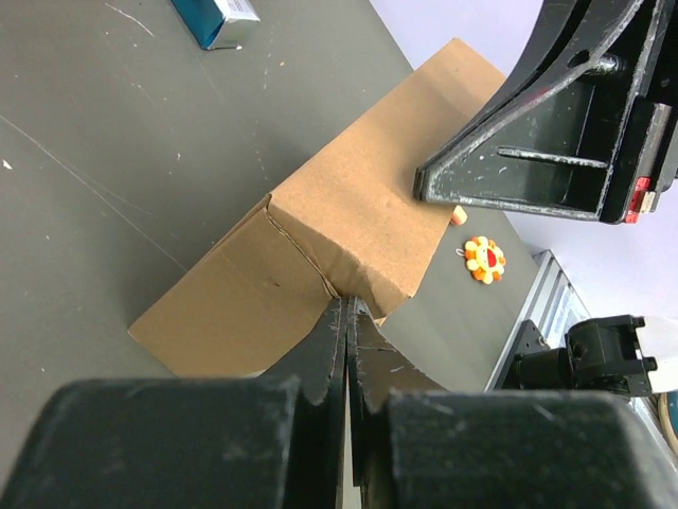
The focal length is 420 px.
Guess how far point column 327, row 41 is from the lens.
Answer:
540 millimetres
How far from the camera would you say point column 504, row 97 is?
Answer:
178 millimetres
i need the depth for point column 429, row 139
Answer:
199 millimetres
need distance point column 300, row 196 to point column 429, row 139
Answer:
84 millimetres
